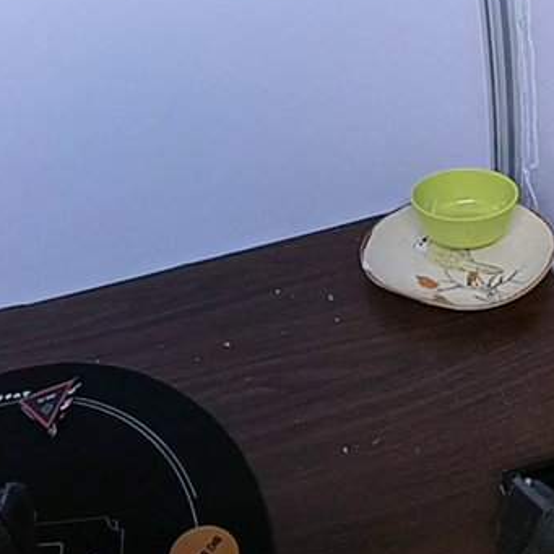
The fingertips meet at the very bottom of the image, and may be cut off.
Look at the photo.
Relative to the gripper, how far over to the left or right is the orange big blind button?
Left: 4.0cm.
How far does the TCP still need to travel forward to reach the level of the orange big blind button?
14.8cm.
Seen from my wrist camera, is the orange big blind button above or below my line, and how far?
Down: 24.0cm.
